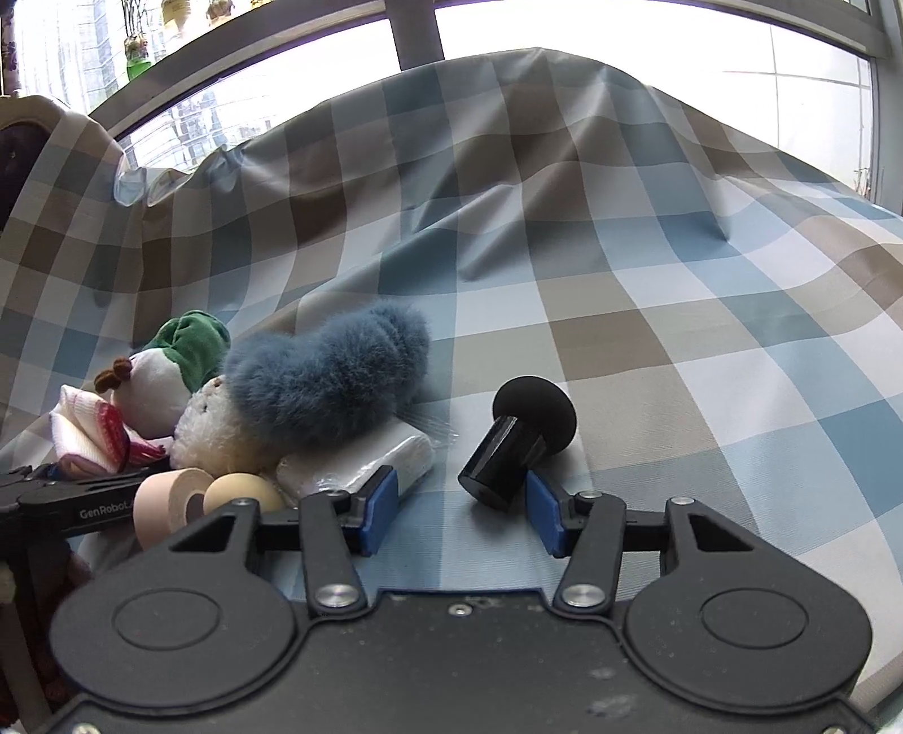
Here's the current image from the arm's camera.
Tell me how wide the blue furry ball at (327, 385) is. 4.9 centimeters
Please estimate how far the beige tape roll at (170, 498) lies from the small fluffy white plush at (211, 442). 4.7 centimeters
Depth of the small fluffy white plush at (211, 442) from the viewer? 17.8 centimeters
In this picture, how far from the camera is the beige tape roll at (170, 498)? 13.5 centimeters
